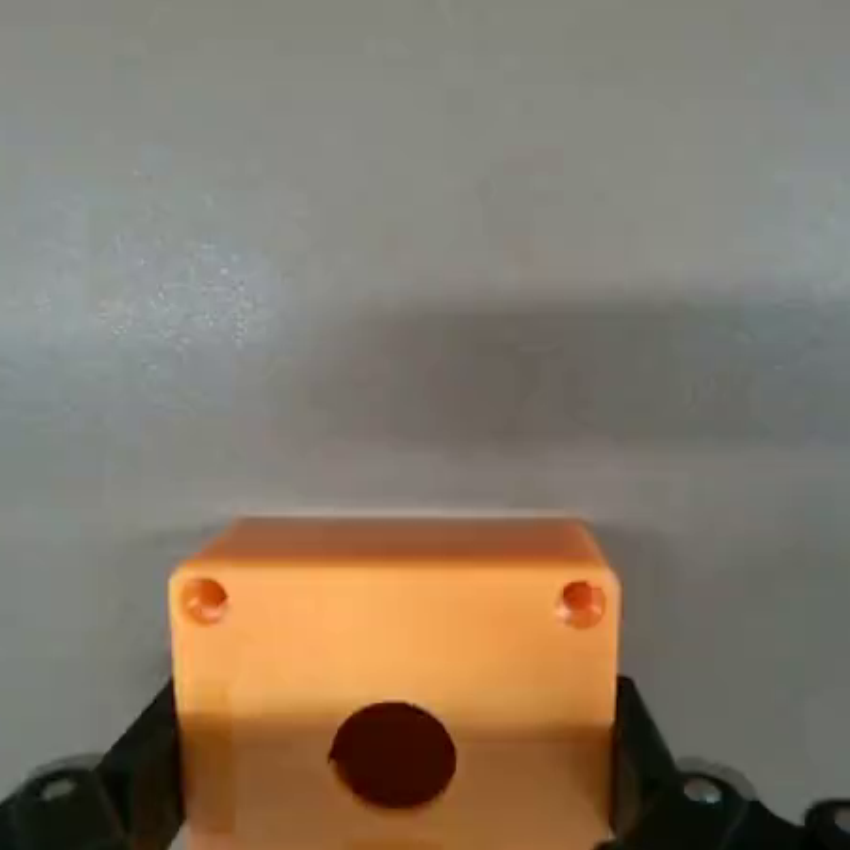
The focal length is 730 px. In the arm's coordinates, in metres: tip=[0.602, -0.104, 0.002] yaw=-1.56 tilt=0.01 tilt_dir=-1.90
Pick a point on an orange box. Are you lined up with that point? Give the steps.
Orange box: pixel (394, 683)
Going straight down, the gripper lands at: (407, 694)
Error right in the image ≈ 0.000 m
Error up in the image ≈ 0.017 m
Image right, in the arm's axes = (cos(yaw), sin(yaw)) = (cos(-1.56), sin(-1.56)) = (0.011, -1.000)
Image up, in the arm's axes = (-sin(yaw), cos(yaw)) = (1.000, 0.011)
Move = error right × image right + error up × image up = 0.000 × (0.011, -1.000) + 0.017 × (1.000, 0.011) = (0.017, 0.000) m
Target = tip + move = (0.602, -0.104) + (0.017, 0.000) = (0.619, -0.104) m
Distance to move = √(0.017² + 0.000²) = 0.017 m
Lined up (within 0.02 m)? 0.017 < 0.02, so yes
